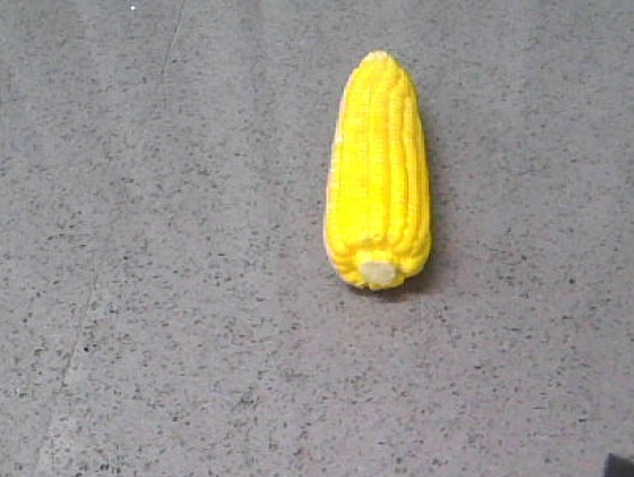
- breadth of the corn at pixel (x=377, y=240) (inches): 1.9
